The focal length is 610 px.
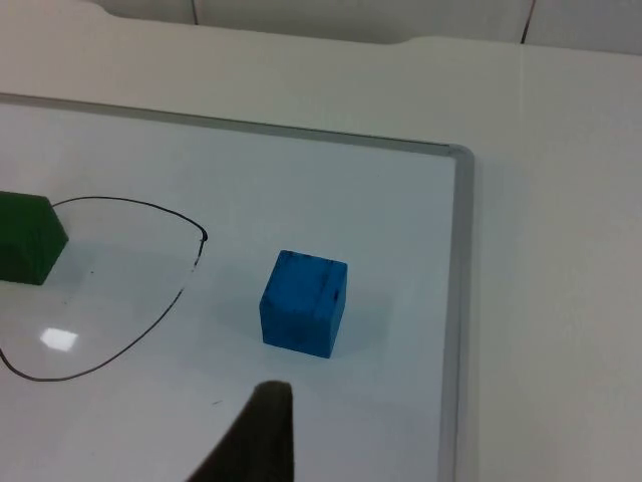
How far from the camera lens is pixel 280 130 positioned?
581 mm

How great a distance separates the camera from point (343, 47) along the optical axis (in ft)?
2.213

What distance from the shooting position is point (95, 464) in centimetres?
37.8

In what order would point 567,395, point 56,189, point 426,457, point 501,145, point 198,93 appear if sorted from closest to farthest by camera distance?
point 426,457 < point 567,395 < point 56,189 < point 501,145 < point 198,93

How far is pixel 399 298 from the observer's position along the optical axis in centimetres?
45.5

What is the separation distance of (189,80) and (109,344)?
319mm

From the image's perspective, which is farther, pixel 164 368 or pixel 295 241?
pixel 295 241

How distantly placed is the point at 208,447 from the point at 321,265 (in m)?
0.137

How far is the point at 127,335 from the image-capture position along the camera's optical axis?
43.7 centimetres

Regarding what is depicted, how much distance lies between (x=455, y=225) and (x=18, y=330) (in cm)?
34.2

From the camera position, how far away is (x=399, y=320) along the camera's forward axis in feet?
1.452

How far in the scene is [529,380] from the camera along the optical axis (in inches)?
16.26

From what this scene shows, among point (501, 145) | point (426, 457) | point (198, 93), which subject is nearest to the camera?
point (426, 457)

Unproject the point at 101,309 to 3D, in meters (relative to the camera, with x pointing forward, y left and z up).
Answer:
(0.451, 0.160, -0.038)

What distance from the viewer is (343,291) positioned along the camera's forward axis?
0.414 meters

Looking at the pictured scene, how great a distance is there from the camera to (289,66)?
2.141 feet

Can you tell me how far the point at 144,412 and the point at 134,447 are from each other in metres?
0.023

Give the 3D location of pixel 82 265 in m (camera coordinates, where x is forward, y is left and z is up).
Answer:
(0.478, 0.184, -0.006)

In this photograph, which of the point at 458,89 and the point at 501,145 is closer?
the point at 501,145

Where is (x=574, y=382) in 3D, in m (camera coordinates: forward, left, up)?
(0.412, -0.170, -0.083)

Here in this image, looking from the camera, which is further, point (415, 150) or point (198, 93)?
point (198, 93)

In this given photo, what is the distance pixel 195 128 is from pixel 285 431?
0.522 m

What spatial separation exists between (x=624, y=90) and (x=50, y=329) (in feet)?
1.882
